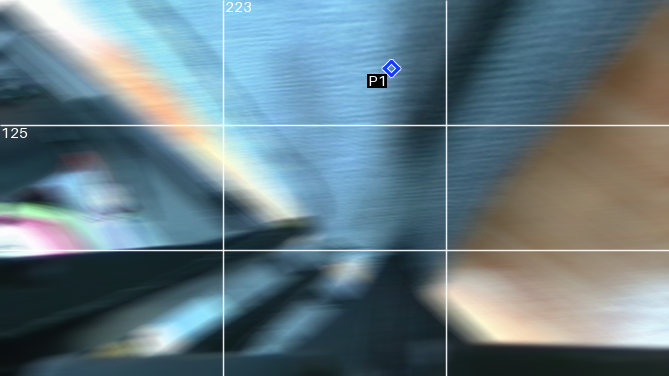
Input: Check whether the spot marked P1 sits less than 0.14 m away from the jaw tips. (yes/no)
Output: yes
